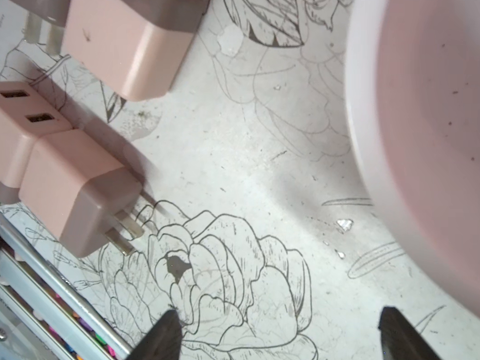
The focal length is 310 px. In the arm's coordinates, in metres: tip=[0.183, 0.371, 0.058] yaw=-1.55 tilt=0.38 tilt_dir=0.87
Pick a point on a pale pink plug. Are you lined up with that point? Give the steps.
Pale pink plug: at (9, 115)
Spot straight below the gripper: (313, 247)
Error right in the image ≈ -0.141 m
Error up in the image ≈ 0.055 m
Image right, in the arm's axes = (cos(yaw), sin(yaw)) = (cos(-1.55), sin(-1.55)) = (0.021, -1.000)
Image up, in the arm's axes = (-sin(yaw), cos(yaw)) = (1.000, 0.021)
Move = error right * image right + error up * image up = -0.141 * (0.021, -1.000) + 0.055 * (1.000, 0.021) = (0.052, 0.142) m
New position = tip + move = (0.183, 0.371) + (0.052, 0.142) = (0.235, 0.513) m
Length of the move = sqrt(0.052^2 + 0.142^2) = 0.151 m
Lined up (within 0.02 m)? 0.151 >= 0.02, so no
